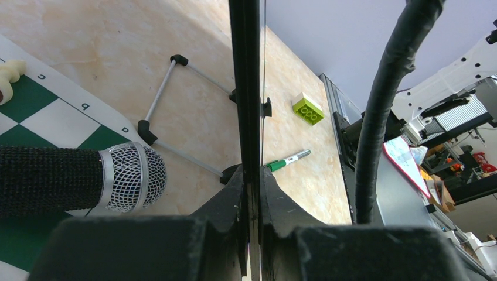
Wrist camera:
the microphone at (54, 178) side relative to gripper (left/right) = left
